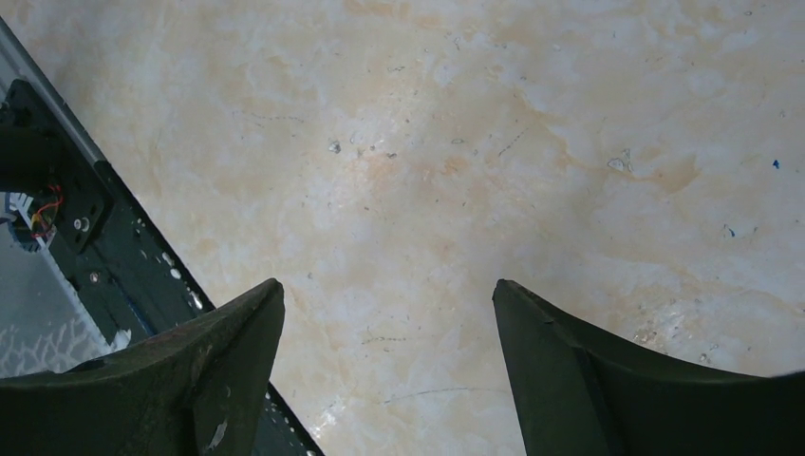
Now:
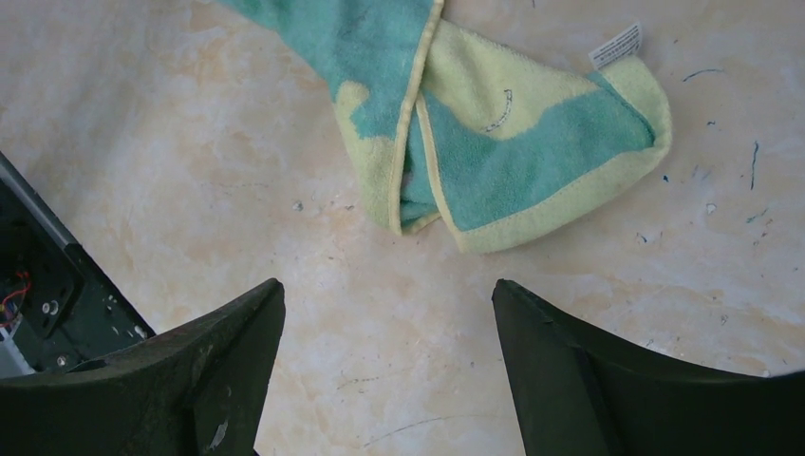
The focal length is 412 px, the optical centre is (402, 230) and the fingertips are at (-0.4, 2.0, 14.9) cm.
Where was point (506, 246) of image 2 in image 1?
[564, 221]
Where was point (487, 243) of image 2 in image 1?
[542, 215]
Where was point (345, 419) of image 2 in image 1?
[367, 374]
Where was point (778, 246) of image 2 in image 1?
out of view
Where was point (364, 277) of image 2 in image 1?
[400, 234]
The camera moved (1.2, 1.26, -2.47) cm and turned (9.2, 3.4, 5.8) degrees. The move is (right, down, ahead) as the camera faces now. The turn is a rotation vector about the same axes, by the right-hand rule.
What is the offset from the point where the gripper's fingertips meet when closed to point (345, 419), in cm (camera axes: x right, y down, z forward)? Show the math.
Same point in image 1: (367, 374)
Lens distortion: small
Without the rotation = (367, 374) rotated by (-9.2, -3.4, -5.8) degrees = (358, 459)
Disparity in y = 459 - 419 = 40 px
Pixels from centre = 459 - 230 = 229 px
Depth = (focal length * move down - pixels from centre * move ahead) / disparity = (412 * 1.26 - 229 * (-2.47)) / 40 = (519.12 - (-565.63)) / 40 = 1084.75 / 40 = 27.1 cm
Right of the camera = (x - centre x) * depth / focal length = (345 - 402) * 27.1 / 412 = -3.7 cm
Down from the camera = (y - centre y) * depth / focal length = (419 - 230) * 27.1 / 412 = 12.4 cm
From the fingertips = (right, down, depth) - fingertips = (-3.7, 12.4, 27.1) - (-0.4, 2.0, 14.9) = (-3.3, 10.4, 12.2) cm
Would the fingertips close on that exact spot? no
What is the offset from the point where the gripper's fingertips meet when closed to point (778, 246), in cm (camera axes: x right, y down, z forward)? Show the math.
Same point in image 1: out of view, so can't triangulate
Estimated depth ≈ 19.9 cm
Right of the camera ≈ 18.5 cm
Down from the camera ≈ 0.8 cm
From the fingertips = (right, down, depth) - fingertips = (18.5, 0.8, 19.9) - (-0.4, 2.0, 14.9) = (18.9, -1.2, 5.0) cm
Would the fingertips close on that exact spot? no
